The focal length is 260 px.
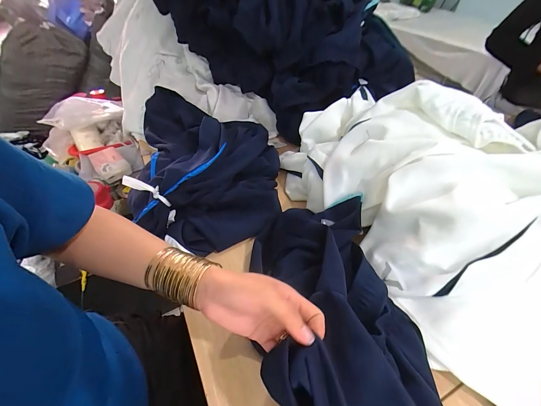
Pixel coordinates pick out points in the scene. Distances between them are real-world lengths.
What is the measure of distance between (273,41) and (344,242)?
49.7cm

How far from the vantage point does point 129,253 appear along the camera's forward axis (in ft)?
0.99

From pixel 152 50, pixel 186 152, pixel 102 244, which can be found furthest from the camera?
pixel 152 50

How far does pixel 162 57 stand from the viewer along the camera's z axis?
800mm

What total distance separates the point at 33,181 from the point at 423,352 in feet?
1.49

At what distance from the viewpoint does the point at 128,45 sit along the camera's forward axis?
0.88 meters

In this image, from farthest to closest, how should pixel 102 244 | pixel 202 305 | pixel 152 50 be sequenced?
pixel 152 50
pixel 102 244
pixel 202 305

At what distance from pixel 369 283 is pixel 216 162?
0.33 m

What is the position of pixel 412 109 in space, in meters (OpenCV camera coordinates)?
(0.247, -0.162, 0.448)

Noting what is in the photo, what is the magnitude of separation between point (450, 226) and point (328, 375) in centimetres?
25.6

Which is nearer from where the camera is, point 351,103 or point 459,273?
point 459,273

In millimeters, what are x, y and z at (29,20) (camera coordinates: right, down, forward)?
(-1595, -1204, 1708)

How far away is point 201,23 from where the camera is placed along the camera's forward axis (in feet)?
2.17

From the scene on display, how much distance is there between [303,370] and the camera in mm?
216

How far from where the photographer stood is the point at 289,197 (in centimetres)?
56.4

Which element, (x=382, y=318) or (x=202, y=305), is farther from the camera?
(x=382, y=318)

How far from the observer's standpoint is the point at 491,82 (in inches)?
55.02

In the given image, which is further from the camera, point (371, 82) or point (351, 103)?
point (371, 82)

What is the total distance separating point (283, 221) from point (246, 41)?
473mm

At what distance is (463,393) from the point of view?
0.33 metres

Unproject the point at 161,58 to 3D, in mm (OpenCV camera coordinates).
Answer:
(-336, -444, 796)

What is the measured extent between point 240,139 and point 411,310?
429mm

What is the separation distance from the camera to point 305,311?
0.848ft
